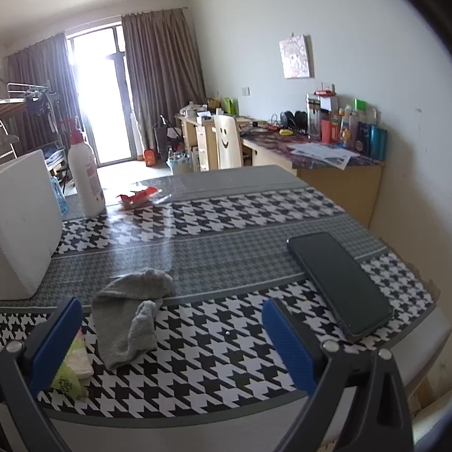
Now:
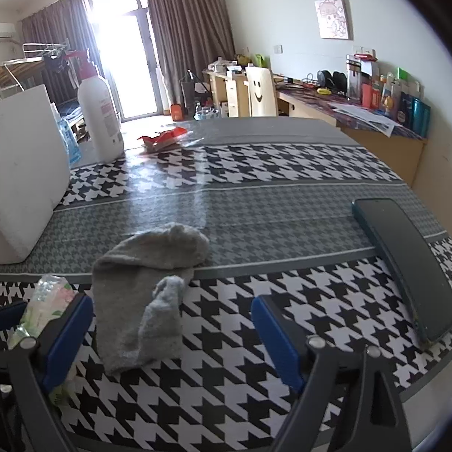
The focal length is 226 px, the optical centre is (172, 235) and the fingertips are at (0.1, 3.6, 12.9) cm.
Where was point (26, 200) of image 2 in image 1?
[32, 249]
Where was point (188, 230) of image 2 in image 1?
[157, 273]
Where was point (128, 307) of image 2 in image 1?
[119, 326]
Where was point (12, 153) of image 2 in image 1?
[20, 211]
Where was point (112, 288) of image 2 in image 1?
[107, 314]
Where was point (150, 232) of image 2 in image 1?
[131, 274]
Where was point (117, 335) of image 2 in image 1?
[113, 343]
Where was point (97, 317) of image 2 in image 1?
[97, 334]
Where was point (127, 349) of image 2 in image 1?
[120, 351]
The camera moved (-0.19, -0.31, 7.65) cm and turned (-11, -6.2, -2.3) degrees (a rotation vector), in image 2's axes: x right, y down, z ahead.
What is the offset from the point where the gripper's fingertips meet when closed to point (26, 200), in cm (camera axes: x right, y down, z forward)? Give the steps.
In image 1: (32, 249)
Lens distortion: significant, but it mostly cancels in the depth
Without the rotation = (32, 249) rotated by (11, 6.2, 2.3) degrees = (63, 201)
Disparity in x = 63 − 26 = 37 px
Pixels from centre = 63 − 172 = -109 px
Depth = (focal length × move right − pixels from centre × move ahead) ÷ disparity = (226 × (-0.19) − (-109) × 7.65) ÷ 37 = (-42.94 − (-833.85)) ÷ 37 = 790.91 ÷ 37 = 21.4 cm
Right of the camera ≈ -16.4 cm
Down from the camera ≈ -4.0 cm
From the fingertips = (right, down, depth) − fingertips = (-16.4, -4.0, 21.4) − (0.1, 3.6, 12.9) = (-16.5, -7.6, 8.5) cm
Would the fingertips close on that exact spot? no
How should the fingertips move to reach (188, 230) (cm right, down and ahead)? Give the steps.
In image 1: (157, 273)
Lens distortion: small
Without the rotation = (157, 273) rotated by (11, 6.2, 2.3) degrees = (181, 229)
Disparity in x = 181 − 188 = -7 px, too small to triangulate
Depth by eye ≈ 15.3 cm
Right of the camera = (x − centre x) × depth ÷ focal length = (188 − 172) × 15.3 ÷ 226 = 1.1 cm
Down from the camera = (y − centre y) × depth ÷ focal length = (230 − 235) × 15.3 ÷ 226 = -0.3 cm
From the fingertips = (right, down, depth) − fingertips = (1.1, -0.3, 15.3) − (0.1, 3.6, 12.9) = (1.0, -3.9, 2.4) cm
Would the fingertips close on that exact spot? no
